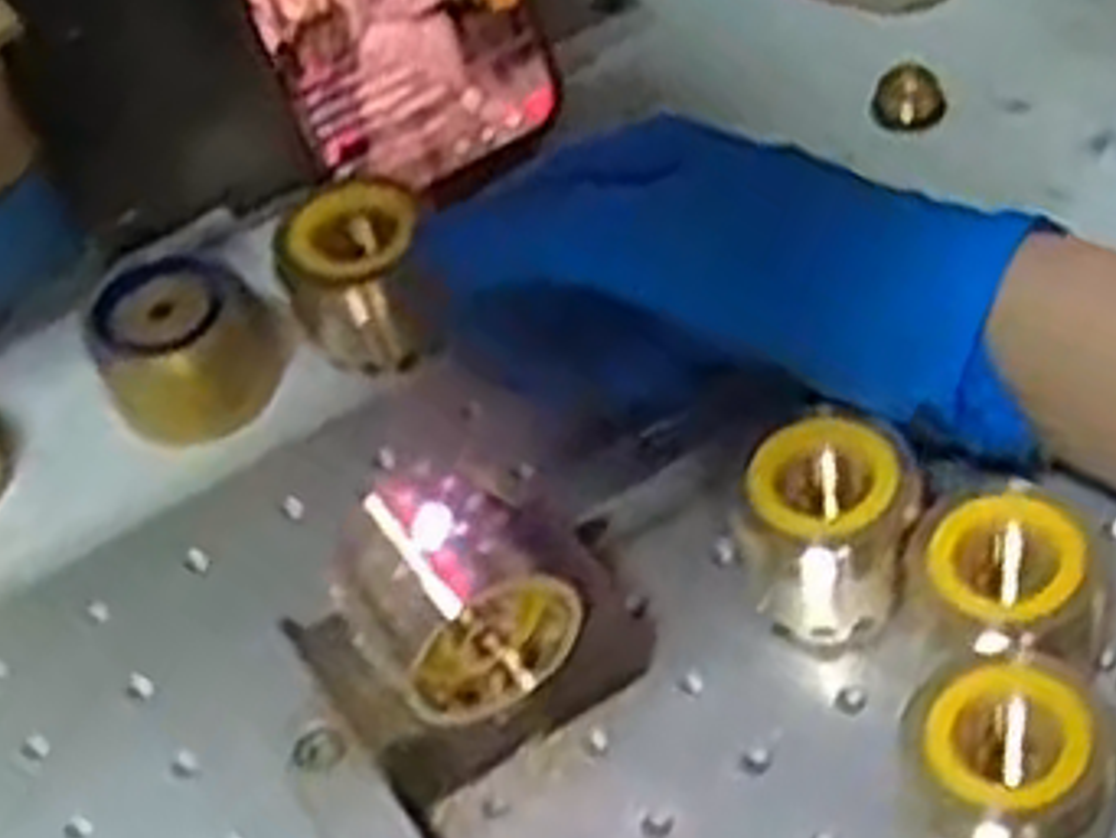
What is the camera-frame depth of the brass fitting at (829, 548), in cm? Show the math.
Edges: (829, 411), (829, 657)
Physical size across the view ≈ 5.4 cm
Apparent size = 657 - 411 = 246 px
Focal length ≈ 1930 px
Depth = focal length * physical size / apparent size = 1930 * 5.4 / 246 = 42.4 cm
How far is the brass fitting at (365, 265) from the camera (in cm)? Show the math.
Edges: (365, 177), (367, 377)
Physical size across the view ≈ 5.0 cm
Apparent size = sqrt((367 - 365)^2 + (377 - 177)^2) = 200 px
Depth = focal length * physical size / apparent size = 1930 * 5.0 / 200 = 48.2 cm
